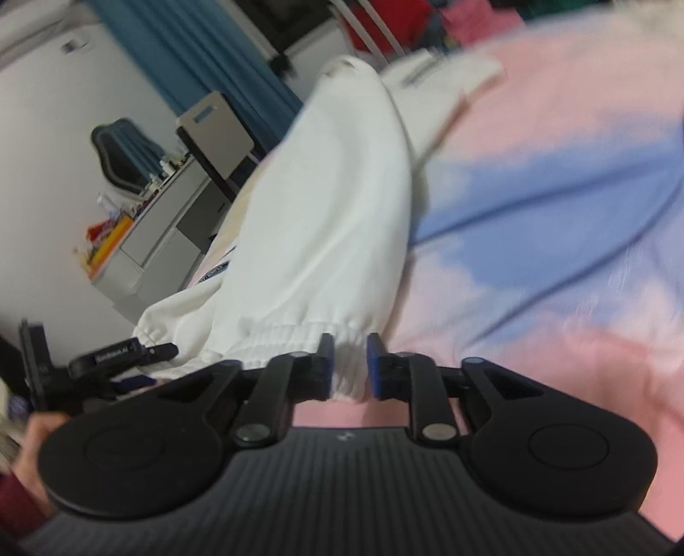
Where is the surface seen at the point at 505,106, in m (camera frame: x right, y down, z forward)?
(0.188, -0.195, 0.316)

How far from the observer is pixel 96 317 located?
118.2 centimetres

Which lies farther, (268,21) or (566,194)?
(268,21)

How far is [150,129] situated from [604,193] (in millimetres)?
2146

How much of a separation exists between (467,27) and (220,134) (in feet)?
3.778

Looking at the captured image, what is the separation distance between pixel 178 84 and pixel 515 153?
6.947 feet

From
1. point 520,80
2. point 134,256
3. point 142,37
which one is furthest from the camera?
point 142,37

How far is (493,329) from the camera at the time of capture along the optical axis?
17.5 cm

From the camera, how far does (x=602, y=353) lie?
12.3 centimetres

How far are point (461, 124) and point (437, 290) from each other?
0.783ft

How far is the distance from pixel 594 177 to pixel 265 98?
5.920 feet

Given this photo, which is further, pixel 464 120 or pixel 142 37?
pixel 142 37

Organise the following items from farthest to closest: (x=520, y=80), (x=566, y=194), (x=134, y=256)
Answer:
1. (x=134, y=256)
2. (x=520, y=80)
3. (x=566, y=194)

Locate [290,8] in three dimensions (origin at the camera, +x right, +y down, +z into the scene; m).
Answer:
(-0.326, -1.457, 1.324)

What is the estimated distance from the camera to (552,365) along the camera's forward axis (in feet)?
0.456

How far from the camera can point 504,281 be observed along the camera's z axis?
188mm

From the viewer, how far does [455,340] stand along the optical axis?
7.27 inches

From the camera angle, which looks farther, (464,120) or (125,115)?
(125,115)

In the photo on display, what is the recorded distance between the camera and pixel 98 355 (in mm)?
251

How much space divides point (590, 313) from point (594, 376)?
3.8cm

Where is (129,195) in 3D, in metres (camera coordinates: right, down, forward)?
(-1.184, -0.393, 1.389)

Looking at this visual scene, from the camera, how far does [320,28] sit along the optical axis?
1.324 metres

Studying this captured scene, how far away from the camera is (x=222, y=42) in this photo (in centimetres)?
133.2
